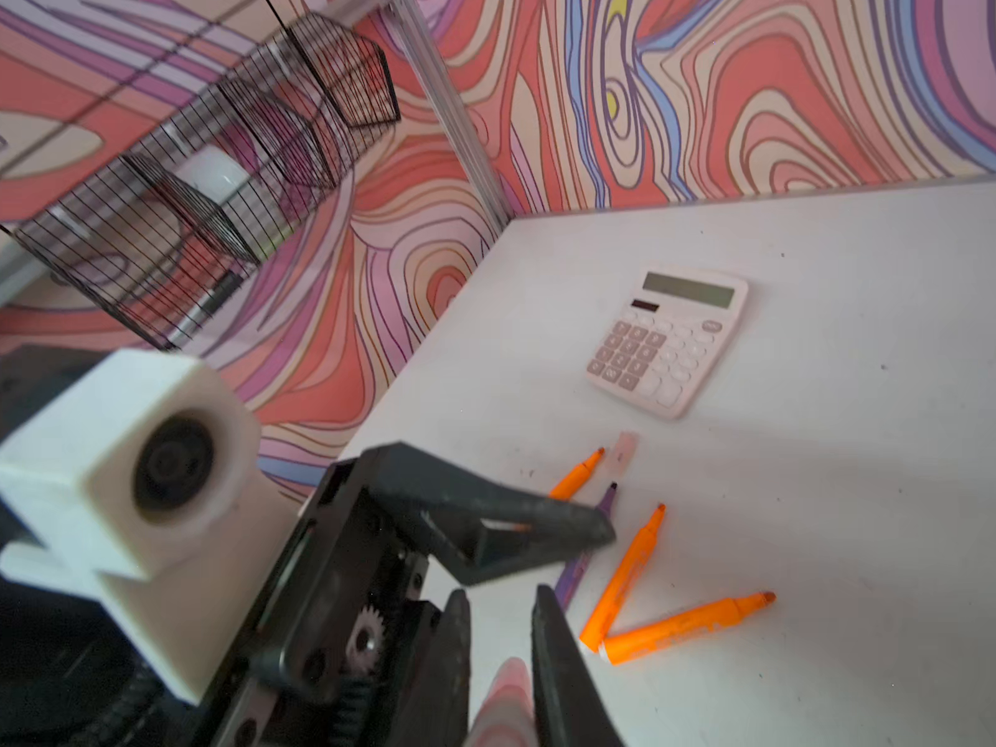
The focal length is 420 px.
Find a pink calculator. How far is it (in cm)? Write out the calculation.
Location: (671, 330)
Edge pixels: (629, 403), (704, 270)
Apparent size = sqrt((704 - 629)**2 + (403 - 270)**2) = 153 px
Physical size ~ 15.2 cm
Distance = focal length * physical size / apparent size = 420 * 15.2 / 153 = 41.7 cm
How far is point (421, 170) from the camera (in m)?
0.700
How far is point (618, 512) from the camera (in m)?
0.364
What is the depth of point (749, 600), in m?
0.279
